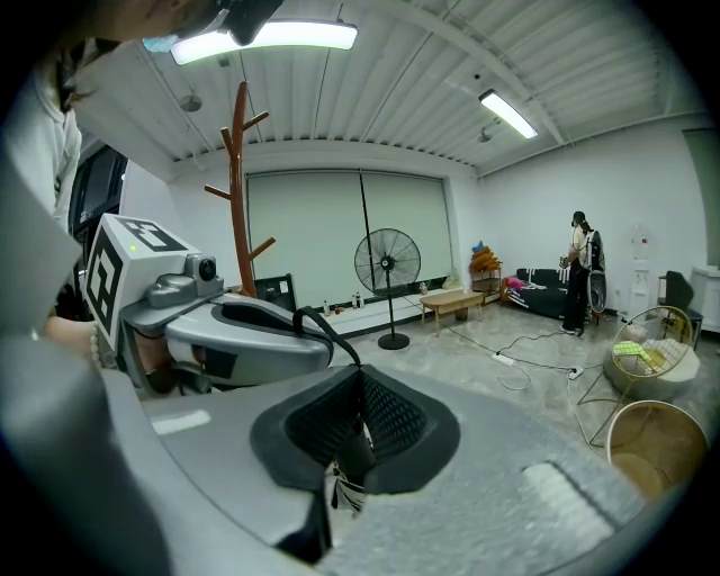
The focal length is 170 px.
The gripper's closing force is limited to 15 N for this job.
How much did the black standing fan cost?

I can't tell the fan's price from a photo.

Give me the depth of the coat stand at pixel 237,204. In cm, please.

Around 36 cm.

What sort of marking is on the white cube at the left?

It has bold black-and-white square patterns, like printed tracking tags.

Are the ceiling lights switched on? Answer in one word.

Yes

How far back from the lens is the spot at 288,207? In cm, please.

Around 213 cm.

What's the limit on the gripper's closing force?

15 N

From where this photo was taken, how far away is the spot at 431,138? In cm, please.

Around 201 cm.

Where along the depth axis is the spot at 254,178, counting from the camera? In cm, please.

Around 193 cm.

